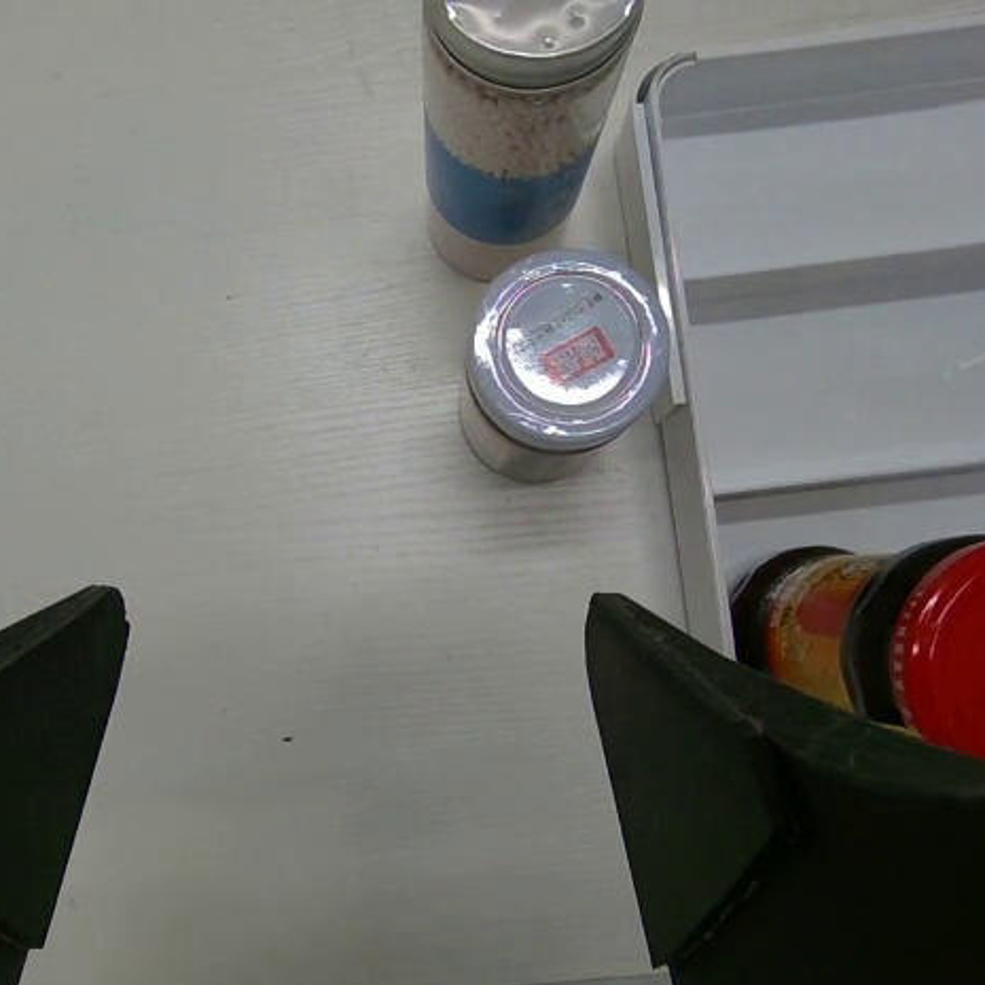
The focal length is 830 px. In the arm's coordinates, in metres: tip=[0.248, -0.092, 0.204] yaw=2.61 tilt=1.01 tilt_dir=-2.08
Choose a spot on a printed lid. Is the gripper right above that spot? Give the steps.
Printed lid: pixel (981, 655)
Where the gripper would land: (385, 615)
Error right in the picture ≈ 0.144 m
Error up in the picture ≈ -0.010 m
Picture right, in the arm's axes = (cos(yaw), sin(yaw)) = (cos(2.61), sin(2.61)) = (-0.862, 0.507)
Picture up, in the arm's axes = (-sin(yaw), cos(yaw)) = (-0.507, -0.862)
Move = error right × picture right + error up × picture up = 0.144 × (-0.862, 0.507) + (-0.010) × (-0.507, -0.862) = (-0.119, 0.082) m
New position = tip + move = (0.248, -0.092) + (-0.119, 0.082) = (0.129, -0.010) m
Length of the move = √((-0.119)² + 0.082²) = 0.145 m
Lined up (within 0.02 m)? 0.145 ≥ 0.02, so no
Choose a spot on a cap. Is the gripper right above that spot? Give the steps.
Cap: pixel (526, 43)
Where the gripper would land: (385, 615)
Error right in the picture ≈ 0.040 m
Error up in the picture ≈ 0.139 m
Picture right, in the arm's axes = (cos(yaw), sin(yaw)) = (cos(2.61), sin(2.61)) = (-0.862, 0.507)
Picture up, in the arm's axes = (-sin(yaw), cos(yaw)) = (-0.507, -0.862)
Move = error right × picture right + error up × picture up = 0.040 × (-0.862, 0.507) + 0.139 × (-0.507, -0.862) = (-0.105, -0.100) m
New position = tip + move = (0.248, -0.092) + (-0.105, -0.100) = (0.143, -0.192) m
Length of the move = √((-0.105)² + (-0.100)²) = 0.145 m
Lined up (within 0.02 m)? 0.145 ≥ 0.02, so no
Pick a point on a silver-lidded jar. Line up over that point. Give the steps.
Silver-lidded jar: pixel (568, 361)
Where the gripper would land: (385, 615)
Error right in the picture ≈ 0.059 m
Error up in the picture ≈ 0.075 m
Picture right, in the arm's axes = (cos(yaw), sin(yaw)) = (cos(2.61), sin(2.61)) = (-0.862, 0.507)
Picture up, in the arm's axes = (-sin(yaw), cos(yaw)) = (-0.507, -0.862)
Move = error right × picture right + error up × picture up = 0.059 × (-0.862, 0.507) + 0.075 × (-0.507, -0.862) = (-0.089, -0.035) m
New position = tip + move = (0.248, -0.092) + (-0.089, -0.035) = (0.159, -0.127) m
Length of the move = √((-0.089)² + (-0.035)²) = 0.096 m
Lined up to begin with (within 0.02 m)? 0.096 ≥ 0.02, so no
